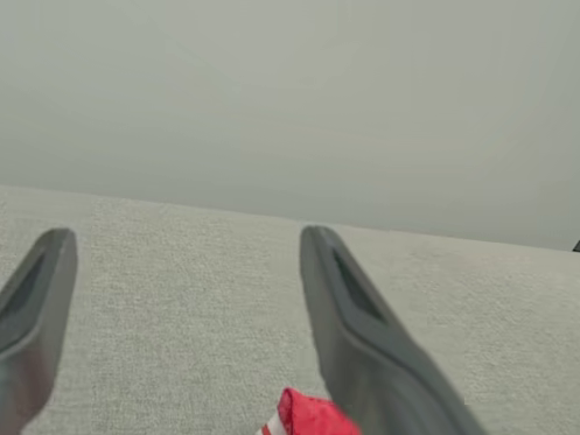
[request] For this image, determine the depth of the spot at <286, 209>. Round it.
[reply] 0.78 metres.
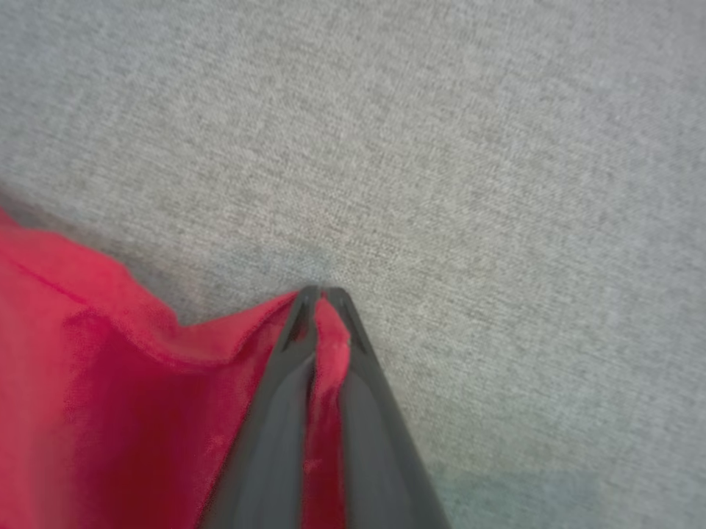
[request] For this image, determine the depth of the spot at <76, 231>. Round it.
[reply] 0.09 metres.
